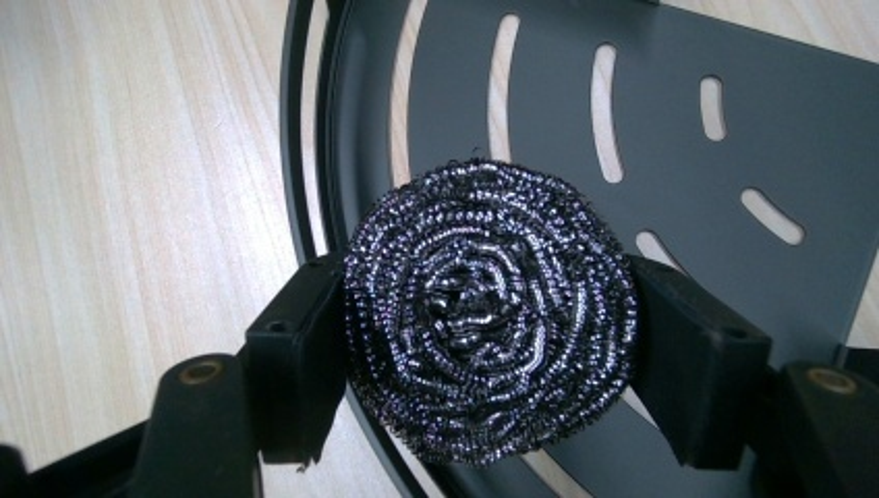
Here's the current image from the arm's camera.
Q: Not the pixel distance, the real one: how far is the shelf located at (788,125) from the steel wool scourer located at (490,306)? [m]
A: Approx. 0.159 m
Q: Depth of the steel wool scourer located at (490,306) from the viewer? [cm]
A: Approx. 6.9 cm
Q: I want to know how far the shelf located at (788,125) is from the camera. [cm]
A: Approx. 16.1 cm
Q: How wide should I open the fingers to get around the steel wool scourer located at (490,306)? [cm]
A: Approx. 4.9 cm
